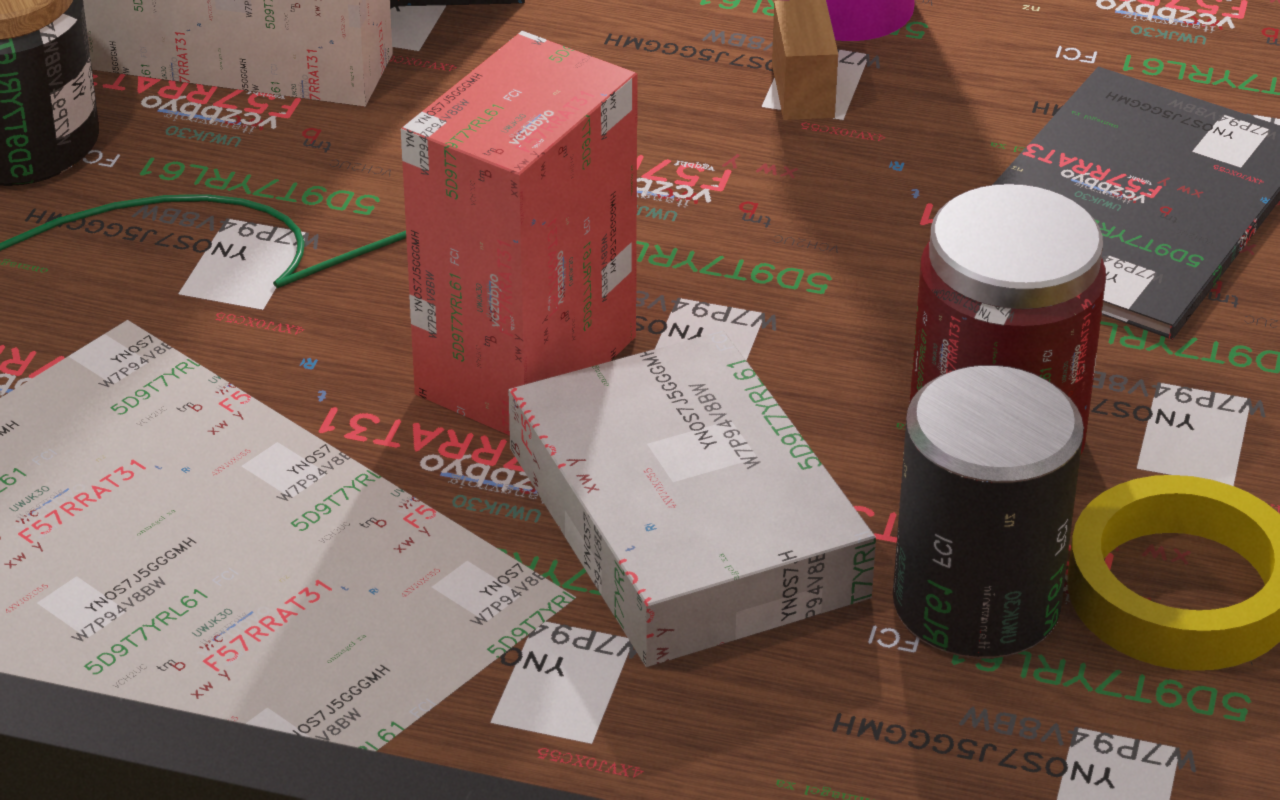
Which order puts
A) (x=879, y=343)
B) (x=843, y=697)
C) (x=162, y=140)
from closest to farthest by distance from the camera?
1. (x=843, y=697)
2. (x=879, y=343)
3. (x=162, y=140)

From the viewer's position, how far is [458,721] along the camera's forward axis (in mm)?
1327

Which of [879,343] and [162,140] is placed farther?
[162,140]

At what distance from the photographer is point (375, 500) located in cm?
143.4

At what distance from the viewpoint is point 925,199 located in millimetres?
1616

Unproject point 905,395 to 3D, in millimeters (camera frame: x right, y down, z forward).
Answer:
(127, -2, 1495)

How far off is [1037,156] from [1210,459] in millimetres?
237

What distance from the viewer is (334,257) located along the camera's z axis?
157.0 centimetres

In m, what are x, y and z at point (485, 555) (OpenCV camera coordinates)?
(-0.069, 0.070, 1.406)

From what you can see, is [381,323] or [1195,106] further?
[1195,106]

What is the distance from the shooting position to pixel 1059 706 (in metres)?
1.336

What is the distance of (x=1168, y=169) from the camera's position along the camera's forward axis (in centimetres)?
162.2

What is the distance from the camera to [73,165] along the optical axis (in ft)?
5.365

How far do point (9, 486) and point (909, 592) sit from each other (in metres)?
0.418

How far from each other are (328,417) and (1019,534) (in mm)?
354

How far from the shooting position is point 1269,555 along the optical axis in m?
1.384

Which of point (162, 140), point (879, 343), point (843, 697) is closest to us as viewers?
point (843, 697)

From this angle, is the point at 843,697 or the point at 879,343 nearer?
the point at 843,697

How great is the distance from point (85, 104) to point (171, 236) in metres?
0.090

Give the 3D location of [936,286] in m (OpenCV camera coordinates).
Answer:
(0.132, -0.050, 1.391)

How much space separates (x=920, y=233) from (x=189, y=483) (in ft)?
1.315

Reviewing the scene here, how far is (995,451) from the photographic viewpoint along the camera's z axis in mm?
1295

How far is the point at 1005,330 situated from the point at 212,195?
453mm
